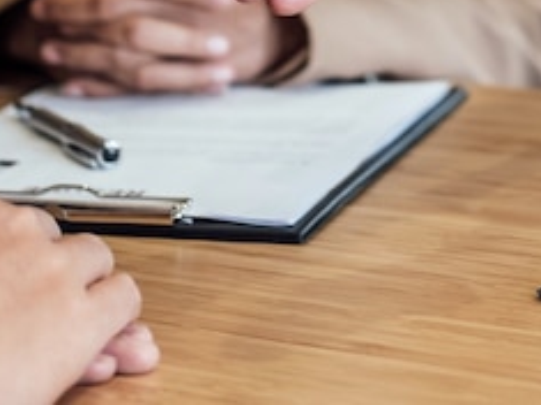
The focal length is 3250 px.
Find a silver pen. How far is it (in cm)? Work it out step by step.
Position in the image: (70, 136)
Opposite edges: (14, 104), (116, 159)
Apparent size = √((116 − 14)² + (159 − 104)²) = 116 px
True size ≈ 6.1 cm
Depth = focal length × true size ÷ apparent size = 3250 × 6.1 ÷ 116 = 170.9 cm
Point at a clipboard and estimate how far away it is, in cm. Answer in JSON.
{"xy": [199, 164], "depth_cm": 169.0}
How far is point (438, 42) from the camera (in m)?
1.999
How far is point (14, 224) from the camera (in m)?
1.426
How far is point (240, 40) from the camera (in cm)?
190.1
